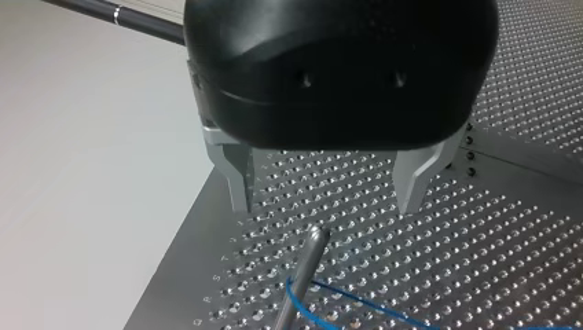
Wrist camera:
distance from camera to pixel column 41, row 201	400 mm.
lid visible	0.
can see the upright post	1.
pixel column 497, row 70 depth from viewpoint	699 mm.
